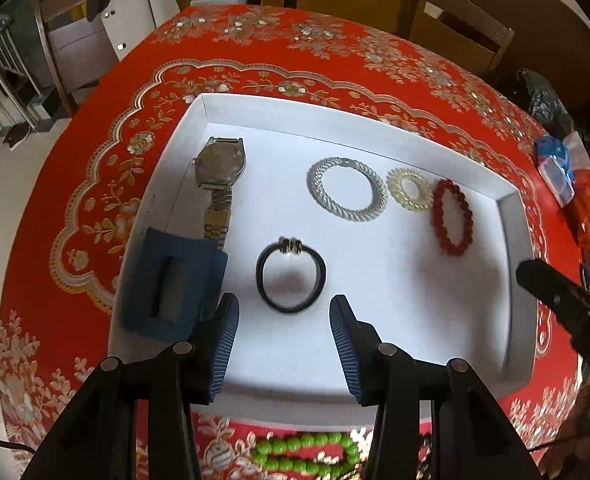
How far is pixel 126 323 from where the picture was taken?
11.3 cm

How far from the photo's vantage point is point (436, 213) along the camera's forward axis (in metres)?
0.193

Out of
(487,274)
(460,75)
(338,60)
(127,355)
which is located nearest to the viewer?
(127,355)

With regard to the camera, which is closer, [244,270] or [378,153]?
[244,270]

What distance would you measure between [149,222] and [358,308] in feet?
0.481

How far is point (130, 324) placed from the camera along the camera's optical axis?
11.3 cm

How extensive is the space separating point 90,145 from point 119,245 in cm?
12.4

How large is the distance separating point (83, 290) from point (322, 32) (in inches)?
17.21

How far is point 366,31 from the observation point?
0.320m

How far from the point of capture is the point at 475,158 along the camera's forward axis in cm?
24.5

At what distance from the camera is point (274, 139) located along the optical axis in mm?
196

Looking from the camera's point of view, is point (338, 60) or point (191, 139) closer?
point (191, 139)

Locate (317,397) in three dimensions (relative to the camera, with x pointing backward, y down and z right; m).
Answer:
(-0.140, 0.101, 0.016)

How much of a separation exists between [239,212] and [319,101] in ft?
0.475

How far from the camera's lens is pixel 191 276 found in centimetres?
13.2

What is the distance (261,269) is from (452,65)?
0.539 metres

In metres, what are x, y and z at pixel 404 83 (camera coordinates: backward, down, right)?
(-0.270, -0.210, 0.150)

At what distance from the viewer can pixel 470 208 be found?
21.1 cm

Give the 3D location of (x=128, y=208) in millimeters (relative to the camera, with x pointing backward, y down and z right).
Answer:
(-163, -25, -127)

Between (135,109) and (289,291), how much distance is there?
23.1 centimetres

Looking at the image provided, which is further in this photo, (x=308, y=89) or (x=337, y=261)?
(x=308, y=89)

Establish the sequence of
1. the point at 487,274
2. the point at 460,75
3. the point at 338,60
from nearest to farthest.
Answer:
the point at 487,274 → the point at 338,60 → the point at 460,75

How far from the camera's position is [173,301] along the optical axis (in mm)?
128
